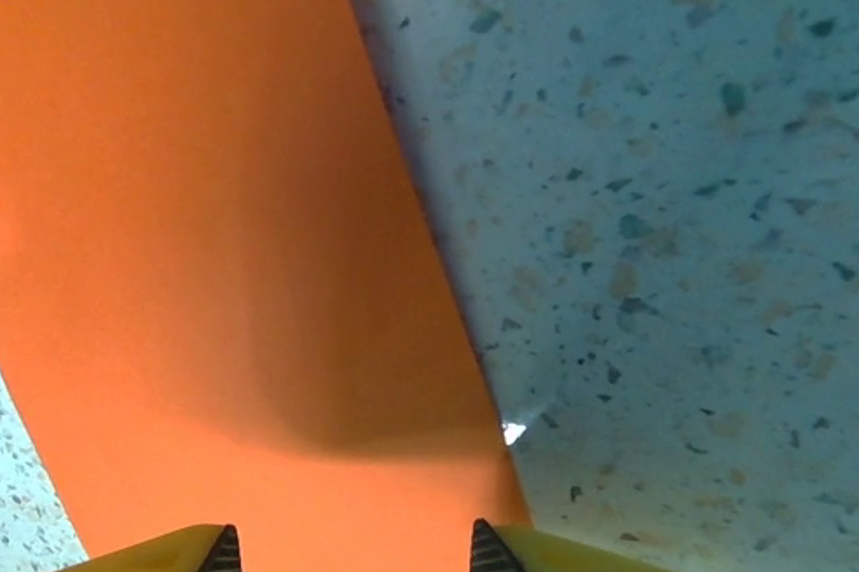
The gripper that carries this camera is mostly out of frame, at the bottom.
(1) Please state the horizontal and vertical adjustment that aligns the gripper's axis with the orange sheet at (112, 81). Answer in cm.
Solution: 3.6 cm to the left, 5.8 cm up.
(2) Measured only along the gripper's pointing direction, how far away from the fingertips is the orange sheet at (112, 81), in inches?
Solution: 1.4 in.
